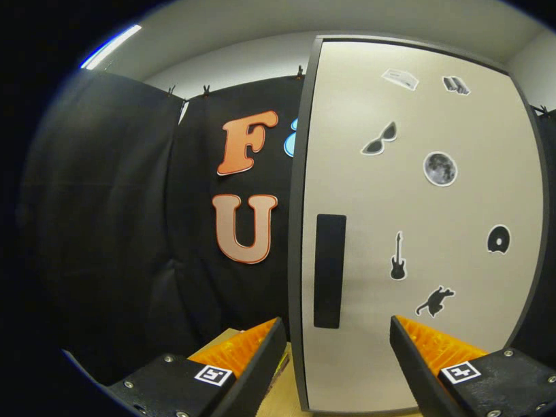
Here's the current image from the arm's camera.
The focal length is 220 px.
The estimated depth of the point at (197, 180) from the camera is 101.6 cm.
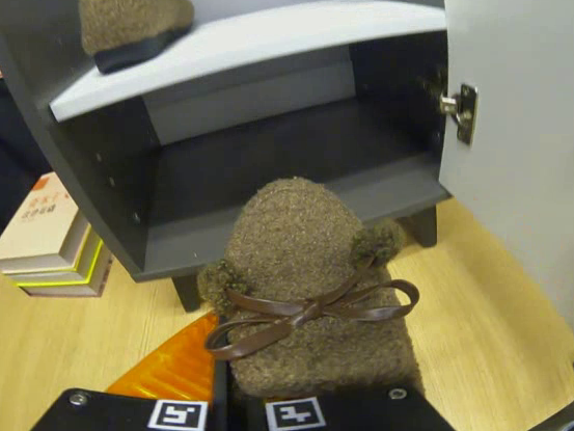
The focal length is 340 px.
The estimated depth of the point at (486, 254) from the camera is 38.8 cm.
